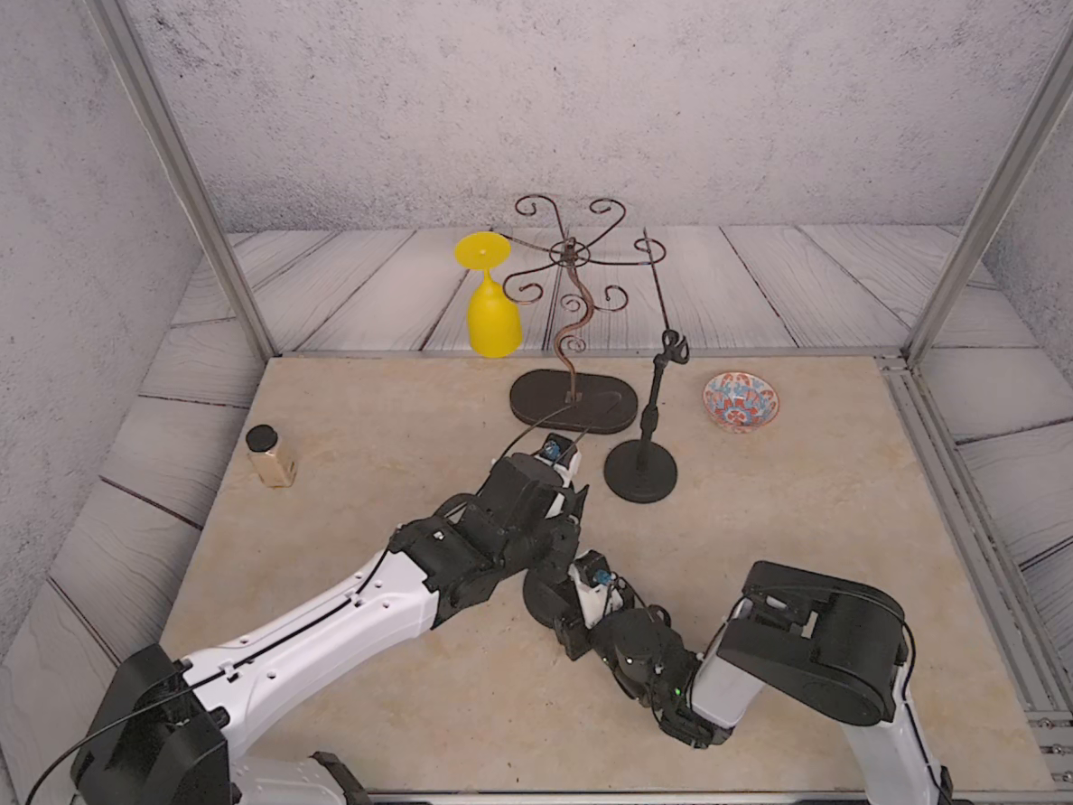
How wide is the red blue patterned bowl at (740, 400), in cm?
11.8
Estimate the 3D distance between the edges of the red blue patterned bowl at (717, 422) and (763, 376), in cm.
10.9
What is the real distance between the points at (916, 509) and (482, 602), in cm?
74.2
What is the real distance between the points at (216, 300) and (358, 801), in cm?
81.8
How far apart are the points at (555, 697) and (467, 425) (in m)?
0.464
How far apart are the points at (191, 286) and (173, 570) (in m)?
0.417
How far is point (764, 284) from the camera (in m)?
1.172
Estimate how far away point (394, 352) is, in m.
1.272
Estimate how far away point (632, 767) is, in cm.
80.1
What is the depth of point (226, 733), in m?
0.418
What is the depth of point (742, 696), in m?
0.641
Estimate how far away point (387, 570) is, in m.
0.544
